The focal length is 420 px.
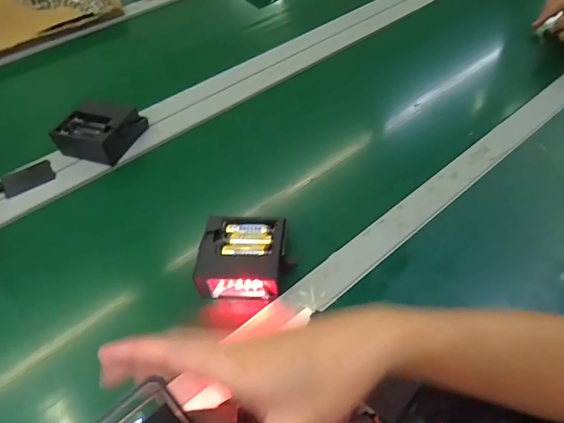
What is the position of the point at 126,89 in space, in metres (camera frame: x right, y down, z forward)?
(-0.378, -0.297, 1.066)

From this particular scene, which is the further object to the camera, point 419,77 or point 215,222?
point 419,77

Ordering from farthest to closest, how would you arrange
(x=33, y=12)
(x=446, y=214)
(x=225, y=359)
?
(x=33, y=12)
(x=446, y=214)
(x=225, y=359)

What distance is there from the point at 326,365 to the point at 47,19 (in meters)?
0.953

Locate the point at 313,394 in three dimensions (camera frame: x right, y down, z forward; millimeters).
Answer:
(18, 103, 236)

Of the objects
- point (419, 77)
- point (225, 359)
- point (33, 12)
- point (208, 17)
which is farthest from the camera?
point (419, 77)

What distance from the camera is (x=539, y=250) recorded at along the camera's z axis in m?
0.444

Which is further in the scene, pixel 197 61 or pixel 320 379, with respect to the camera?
pixel 197 61

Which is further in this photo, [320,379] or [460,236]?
[460,236]

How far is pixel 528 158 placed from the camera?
21.88 inches

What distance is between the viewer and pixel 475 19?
128.4 centimetres

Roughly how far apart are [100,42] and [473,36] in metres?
1.111

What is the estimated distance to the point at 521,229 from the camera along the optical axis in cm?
46.0

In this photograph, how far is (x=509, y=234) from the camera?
0.456 m

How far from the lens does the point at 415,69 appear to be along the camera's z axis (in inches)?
62.98

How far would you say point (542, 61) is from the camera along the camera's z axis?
0.799 meters

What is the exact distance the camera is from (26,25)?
2.913 feet

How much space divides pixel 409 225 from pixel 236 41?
767 millimetres

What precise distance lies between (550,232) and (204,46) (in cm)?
89.3

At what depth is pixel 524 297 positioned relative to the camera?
1.396 feet

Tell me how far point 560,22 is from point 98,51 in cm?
95.3

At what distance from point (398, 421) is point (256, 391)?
17.4 centimetres

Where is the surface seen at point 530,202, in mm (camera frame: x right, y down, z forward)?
(311, -11, 504)
